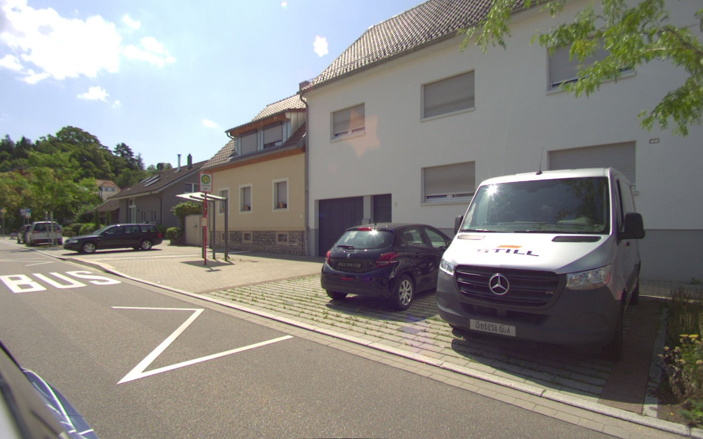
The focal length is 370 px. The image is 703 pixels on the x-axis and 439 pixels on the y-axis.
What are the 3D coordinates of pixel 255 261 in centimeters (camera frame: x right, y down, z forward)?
(-295, 137, 1184)

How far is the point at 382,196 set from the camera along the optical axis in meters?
14.2

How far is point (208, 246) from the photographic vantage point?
1865 cm

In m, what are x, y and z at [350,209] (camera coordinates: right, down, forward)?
(0.18, -0.37, 15.34)

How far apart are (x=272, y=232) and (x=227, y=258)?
5.77m

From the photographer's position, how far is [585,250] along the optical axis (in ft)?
11.9

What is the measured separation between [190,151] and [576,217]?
41703 mm

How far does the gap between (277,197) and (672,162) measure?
48.9ft

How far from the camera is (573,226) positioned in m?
3.98

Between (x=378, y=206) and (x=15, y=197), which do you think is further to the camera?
(x=15, y=197)

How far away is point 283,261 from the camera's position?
11.5m

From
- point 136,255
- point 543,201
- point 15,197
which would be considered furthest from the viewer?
point 15,197

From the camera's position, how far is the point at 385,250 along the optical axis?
20.0ft

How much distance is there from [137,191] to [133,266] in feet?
108

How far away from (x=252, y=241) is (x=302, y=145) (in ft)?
20.3

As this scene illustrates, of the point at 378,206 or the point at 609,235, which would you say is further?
the point at 378,206

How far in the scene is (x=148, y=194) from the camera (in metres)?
37.4

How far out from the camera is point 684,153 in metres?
8.25

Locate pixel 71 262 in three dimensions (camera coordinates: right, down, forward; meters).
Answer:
(-9.20, 1.44, 12.25)

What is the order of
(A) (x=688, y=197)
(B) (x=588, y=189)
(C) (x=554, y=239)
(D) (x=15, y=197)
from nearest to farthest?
(C) (x=554, y=239) < (B) (x=588, y=189) < (A) (x=688, y=197) < (D) (x=15, y=197)

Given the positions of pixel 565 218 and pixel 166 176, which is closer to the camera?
pixel 565 218

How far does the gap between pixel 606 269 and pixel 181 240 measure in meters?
23.3

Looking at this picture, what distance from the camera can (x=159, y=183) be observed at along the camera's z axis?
113 feet
